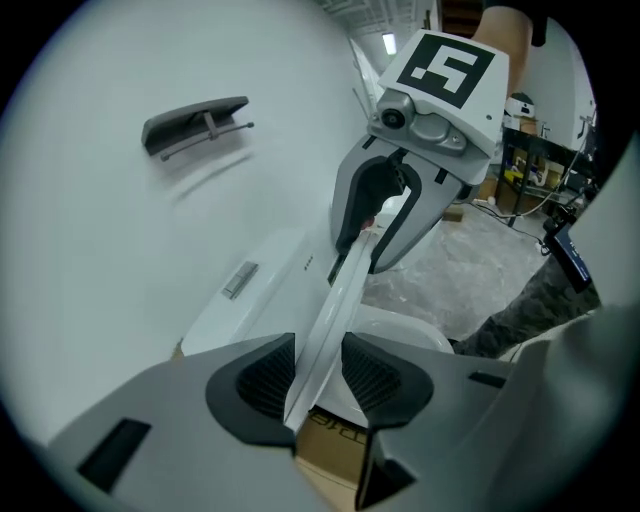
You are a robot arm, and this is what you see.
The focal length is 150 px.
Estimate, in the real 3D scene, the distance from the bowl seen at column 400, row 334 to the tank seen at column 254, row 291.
That's roughly 0.427m.
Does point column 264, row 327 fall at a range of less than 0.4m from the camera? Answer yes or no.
yes
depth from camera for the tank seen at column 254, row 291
0.260m or so.
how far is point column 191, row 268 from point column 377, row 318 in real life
About 0.576m apart.
